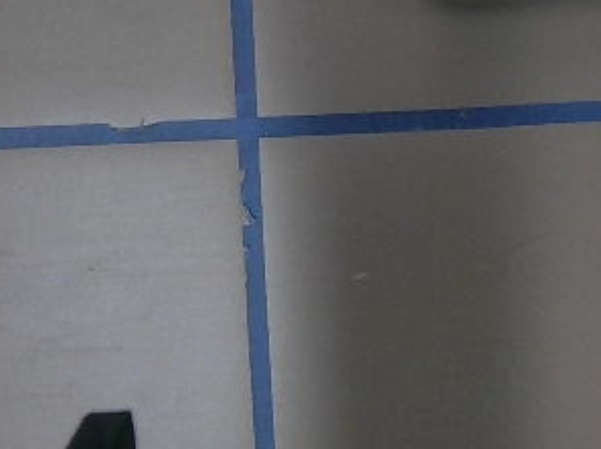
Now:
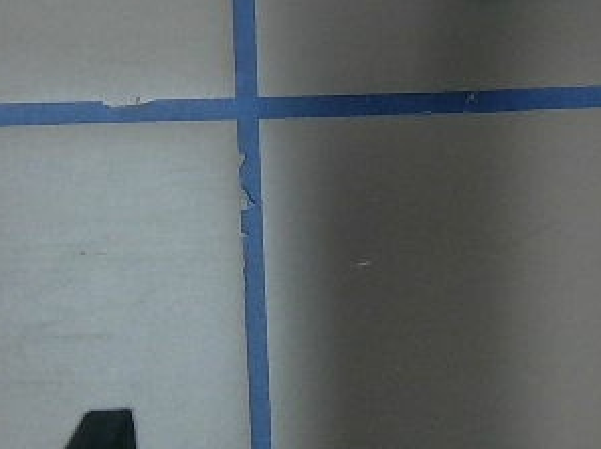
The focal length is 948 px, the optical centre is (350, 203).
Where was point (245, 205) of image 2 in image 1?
[247, 220]
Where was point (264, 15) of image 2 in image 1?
[262, 38]
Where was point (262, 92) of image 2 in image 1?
[261, 112]
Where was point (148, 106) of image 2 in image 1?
[153, 126]
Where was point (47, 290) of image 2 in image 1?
[57, 304]
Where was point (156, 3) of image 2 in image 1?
[159, 28]
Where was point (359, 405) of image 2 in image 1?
[358, 412]
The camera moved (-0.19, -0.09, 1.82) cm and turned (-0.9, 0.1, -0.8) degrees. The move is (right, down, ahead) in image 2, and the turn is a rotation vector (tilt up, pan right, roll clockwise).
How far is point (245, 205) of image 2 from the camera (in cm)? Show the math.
In image 1: (247, 220)
Lens distortion: small
With the camera's turn undone = (247, 220) rotated by (0.9, -0.1, 0.8) degrees = (245, 204)
Disparity in y = 204 − 205 = -1 px, too small to triangulate
Depth ≈ 42.9 cm
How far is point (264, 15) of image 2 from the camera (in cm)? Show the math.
In image 1: (262, 38)
Lens distortion: small
With the camera's turn undone = (262, 38) rotated by (0.9, -0.1, 0.8) degrees = (262, 21)
Disparity in y = 21 − 15 = 6 px, too small to triangulate
Depth ≈ 41.1 cm
